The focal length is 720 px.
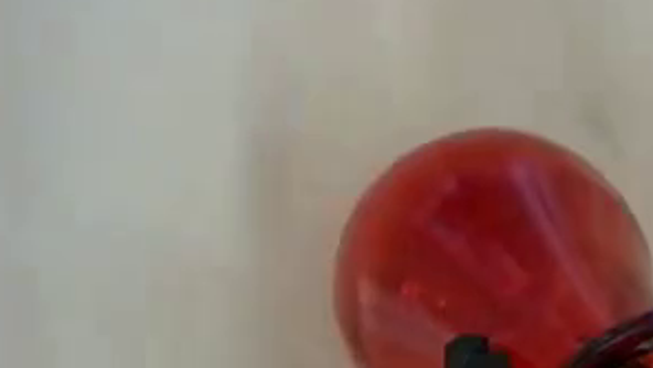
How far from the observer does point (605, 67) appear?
166mm

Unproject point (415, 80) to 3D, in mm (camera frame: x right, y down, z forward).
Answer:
(21, -24, 168)

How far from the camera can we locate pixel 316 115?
0.551 ft

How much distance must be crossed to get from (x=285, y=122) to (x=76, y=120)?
0.04 metres

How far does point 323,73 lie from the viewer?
0.17 metres

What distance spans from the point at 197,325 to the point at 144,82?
5.5 centimetres

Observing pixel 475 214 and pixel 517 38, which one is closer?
pixel 475 214

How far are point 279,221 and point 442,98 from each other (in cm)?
4.7

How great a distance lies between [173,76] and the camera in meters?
0.17

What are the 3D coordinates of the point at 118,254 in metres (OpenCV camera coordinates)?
(-0.045, 0.016, 0.169)

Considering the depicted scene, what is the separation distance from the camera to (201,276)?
0.17m

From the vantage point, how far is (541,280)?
0.12m

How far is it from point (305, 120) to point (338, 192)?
0.059ft

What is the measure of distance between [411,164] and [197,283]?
2.18 inches

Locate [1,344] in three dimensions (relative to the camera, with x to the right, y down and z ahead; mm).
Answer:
(-70, 36, 170)

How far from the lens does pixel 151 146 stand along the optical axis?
0.17 meters

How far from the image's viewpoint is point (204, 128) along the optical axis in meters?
0.17

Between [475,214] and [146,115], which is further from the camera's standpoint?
[146,115]

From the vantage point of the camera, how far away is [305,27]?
168 millimetres

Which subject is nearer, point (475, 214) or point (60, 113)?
point (475, 214)

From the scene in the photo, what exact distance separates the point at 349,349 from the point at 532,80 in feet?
0.25
